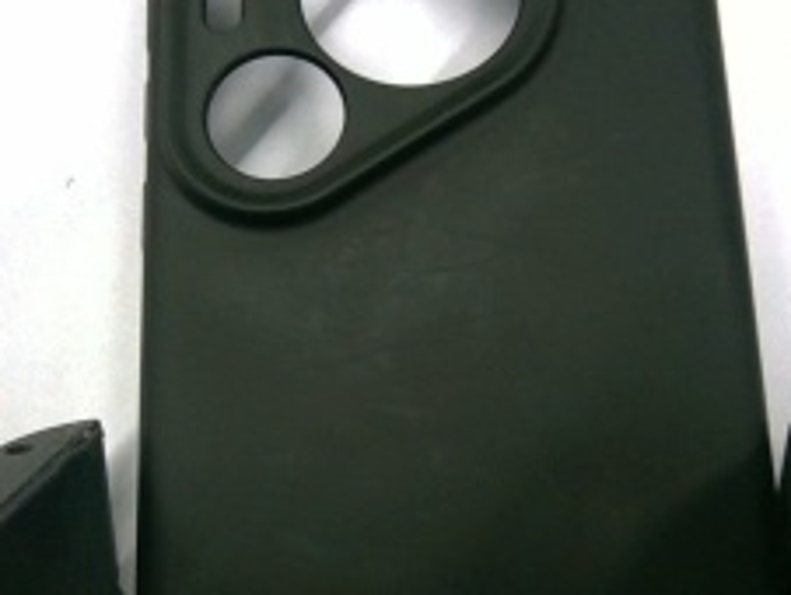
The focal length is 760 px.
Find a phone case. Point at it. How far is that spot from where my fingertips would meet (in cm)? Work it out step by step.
Where the fingertips would meet: at (442, 449), depth ≈ 11.4 cm
Phone case: at (463, 572), depth ≈ 8.4 cm
Ahead = object depth − fingertip depth = 8.4 − 11.4 = -3.0 cm
Right of the fingertips ≈ 0.0 cm
Down from the fingertips ≈ 1.2 cm
Distance = √(ahead² + right² + down²) = √((-3.0)² + 0.0² + 1.2²) = 3.2 cm
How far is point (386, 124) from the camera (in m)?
0.089
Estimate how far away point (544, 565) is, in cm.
8.3
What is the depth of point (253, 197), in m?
0.088
